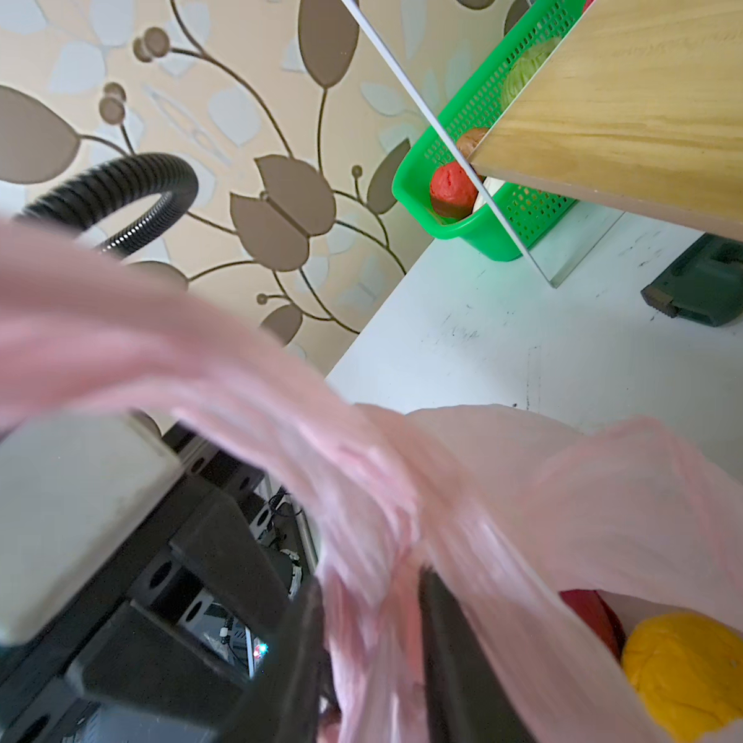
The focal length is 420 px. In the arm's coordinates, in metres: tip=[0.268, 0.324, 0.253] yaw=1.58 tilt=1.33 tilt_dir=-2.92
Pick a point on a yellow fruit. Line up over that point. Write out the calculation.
Yellow fruit: at (702, 669)
Spot straight below the gripper: (379, 603)
Gap right in the picture ~ 0.036 m
Gap up in the picture ~ 0.007 m (as if seen from straight overhead; perspective puts the point's pixel below the landing spot)
Picture right, in the arm's axes = (cos(yaw), sin(yaw)) = (cos(1.58), sin(1.58)) = (-0.009, 1.000)
Picture up, in the arm's axes = (-sin(yaw), cos(yaw)) = (-1.000, -0.009)
Move = gap right * picture right + gap up * picture up = 0.036 * (-0.009, 1.000) + 0.007 * (-1.000, -0.009) = (-0.007, 0.036) m
New position = tip + move = (0.268, 0.324) + (-0.007, 0.036) = (0.261, 0.360) m
Length of the move = sqrt((-0.007)**2 + 0.036**2) = 0.037 m
Already lined up (within 0.02 m)? 0.037 >= 0.02, so no
